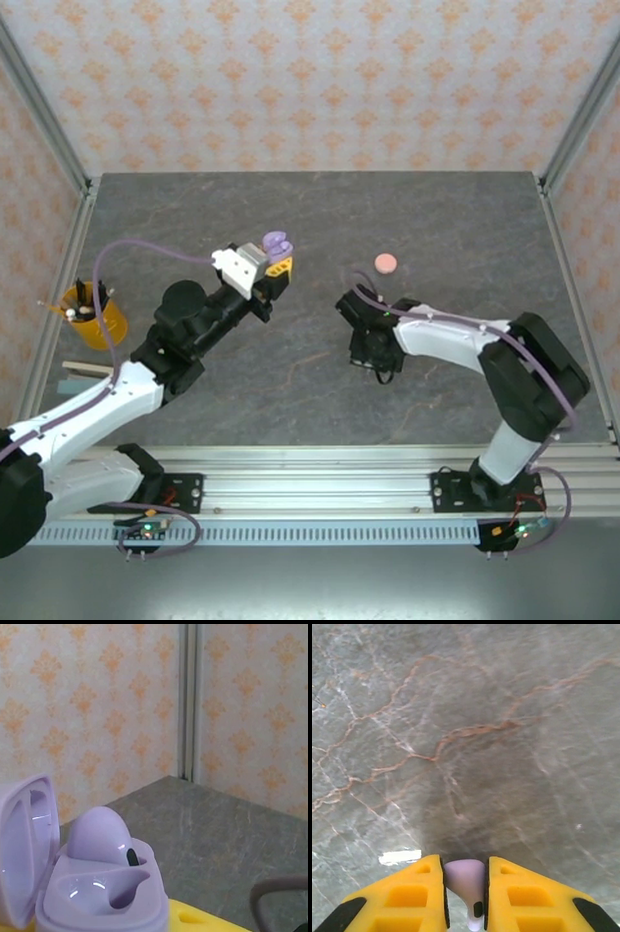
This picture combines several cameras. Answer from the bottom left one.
The z-distance from the camera to the seated earbud at (100, 836) is 7.5 cm.
The point at (244, 881) has a depth from the camera of 56.7 cm.
The camera is separated from the point at (223, 774) by 89.1 cm.
From where the picture was taken, the point at (230, 691) is about 81.2 cm away.
The z-distance from the camera to the point at (293, 702) is 73.9 cm.
